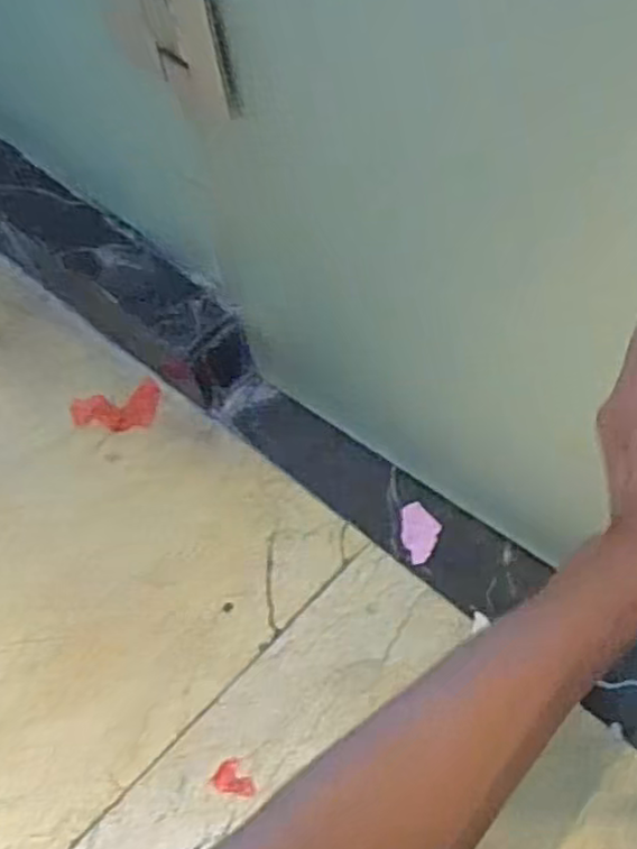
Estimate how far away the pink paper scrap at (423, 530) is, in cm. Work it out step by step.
Edges: (420, 503), (420, 566)
True span ≈ 5.8 cm
Apparent span = 566 - 503 = 63 px
Focal length ≈ 780 px
Depth = focal length · true span / apparent span = 780 · 5.8 / 63 = 71.8 cm
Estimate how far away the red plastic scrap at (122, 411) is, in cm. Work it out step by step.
Edges: (72, 423), (162, 400)
True span ≈ 9.2 cm
Apparent span = √((162 - 72)² + (423 - 400)²) = 93 px
Depth = focal length · true span / apparent span = 780 · 9.2 / 93 = 77.2 cm
